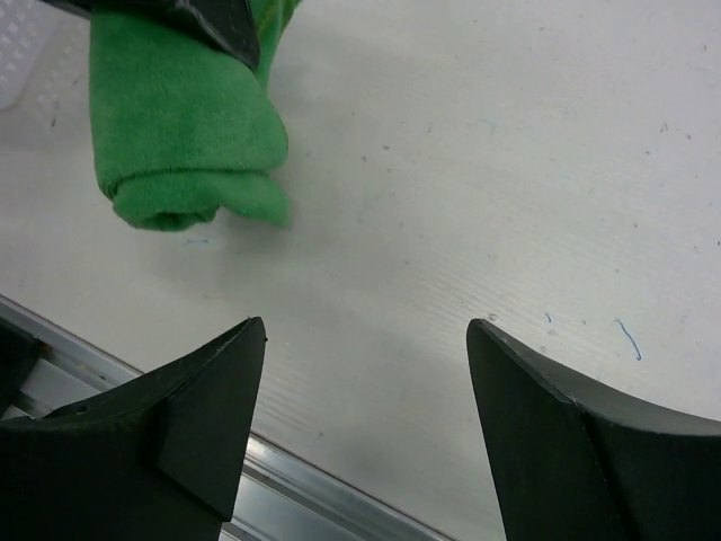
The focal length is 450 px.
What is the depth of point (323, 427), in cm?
24.4
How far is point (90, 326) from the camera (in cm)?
26.8
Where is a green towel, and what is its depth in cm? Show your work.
Pixel: (188, 132)
Endpoints: (90, 115), (277, 115)
Size in the image = 277 - 90 = 187 px
True size ≈ 7.9 cm
Distance from the camera = focal length · true size / size in the image = 450 · 7.9 / 187 = 19.0 cm
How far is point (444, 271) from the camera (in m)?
0.26
